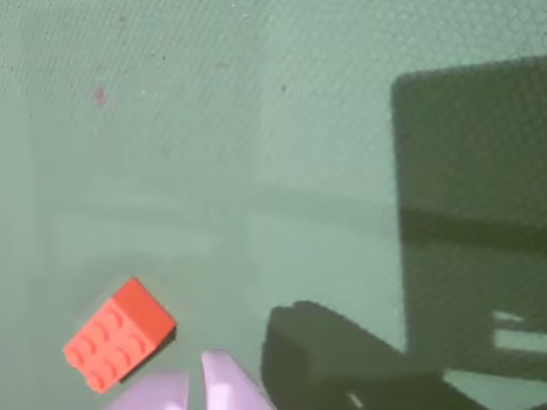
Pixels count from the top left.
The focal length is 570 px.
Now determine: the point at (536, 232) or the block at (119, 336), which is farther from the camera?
The block at (119, 336)
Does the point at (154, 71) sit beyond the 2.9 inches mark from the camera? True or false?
True
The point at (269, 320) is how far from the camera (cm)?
13.7 centimeters
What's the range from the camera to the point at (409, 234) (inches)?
4.5 inches
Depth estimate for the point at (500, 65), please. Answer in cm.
9.8 centimeters
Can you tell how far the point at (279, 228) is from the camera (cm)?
12.6 centimeters
